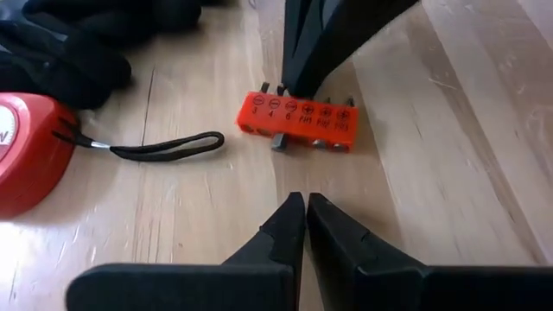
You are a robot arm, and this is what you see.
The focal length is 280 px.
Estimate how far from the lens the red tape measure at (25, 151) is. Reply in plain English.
Looking through the camera, the red tape measure at (25, 151) is about 4.6 inches away.
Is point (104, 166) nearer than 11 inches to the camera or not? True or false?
True.
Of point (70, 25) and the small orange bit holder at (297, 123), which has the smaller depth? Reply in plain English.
The nearer to the camera, of point (70, 25) and the small orange bit holder at (297, 123), is the small orange bit holder at (297, 123).
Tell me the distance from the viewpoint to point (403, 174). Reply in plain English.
From where the picture was taken, point (403, 174) is about 4.4 inches away.
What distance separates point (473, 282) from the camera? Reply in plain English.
The camera sees point (473, 282) at a depth of 1.4 inches.
